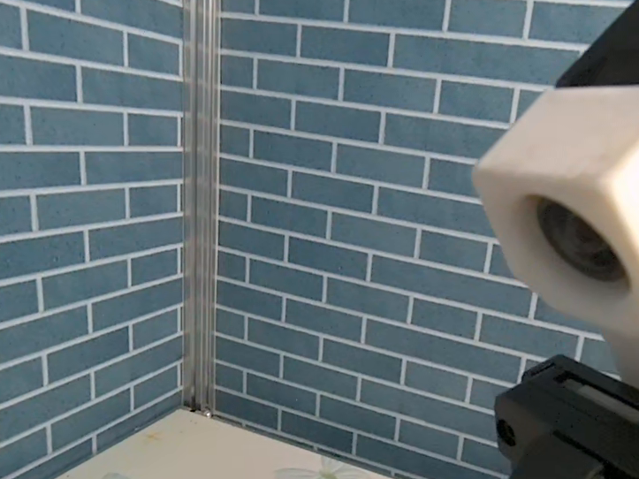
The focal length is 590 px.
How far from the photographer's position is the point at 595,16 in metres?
0.611

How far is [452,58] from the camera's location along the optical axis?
694mm

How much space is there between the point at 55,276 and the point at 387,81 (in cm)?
42.7

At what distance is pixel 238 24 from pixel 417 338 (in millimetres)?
441

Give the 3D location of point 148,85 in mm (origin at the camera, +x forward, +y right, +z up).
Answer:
(798, -196, 165)

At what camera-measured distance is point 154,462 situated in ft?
2.447

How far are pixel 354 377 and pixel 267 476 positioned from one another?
0.171 m

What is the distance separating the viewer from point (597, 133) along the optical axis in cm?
7.9

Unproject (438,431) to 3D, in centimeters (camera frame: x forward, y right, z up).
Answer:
(76.0, 16.3, -24.4)

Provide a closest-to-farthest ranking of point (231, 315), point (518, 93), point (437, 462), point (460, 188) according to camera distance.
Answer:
point (518, 93) < point (460, 188) < point (437, 462) < point (231, 315)

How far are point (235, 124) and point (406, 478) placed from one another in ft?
1.673

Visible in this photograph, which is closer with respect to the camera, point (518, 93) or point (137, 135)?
point (518, 93)

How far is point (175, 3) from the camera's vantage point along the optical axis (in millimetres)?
823

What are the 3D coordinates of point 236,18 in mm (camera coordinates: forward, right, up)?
(829, -95, 254)

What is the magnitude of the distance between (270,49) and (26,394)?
1.550ft

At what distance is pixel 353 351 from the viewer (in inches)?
31.85

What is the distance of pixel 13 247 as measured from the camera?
665 mm

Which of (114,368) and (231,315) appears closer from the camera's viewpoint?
(114,368)

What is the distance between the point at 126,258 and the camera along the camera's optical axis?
0.802m

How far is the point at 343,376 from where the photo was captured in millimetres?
824

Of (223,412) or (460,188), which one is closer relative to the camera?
(460,188)

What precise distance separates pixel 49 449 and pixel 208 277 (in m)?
0.286

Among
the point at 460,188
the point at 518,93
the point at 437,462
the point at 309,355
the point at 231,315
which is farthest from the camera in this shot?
the point at 231,315
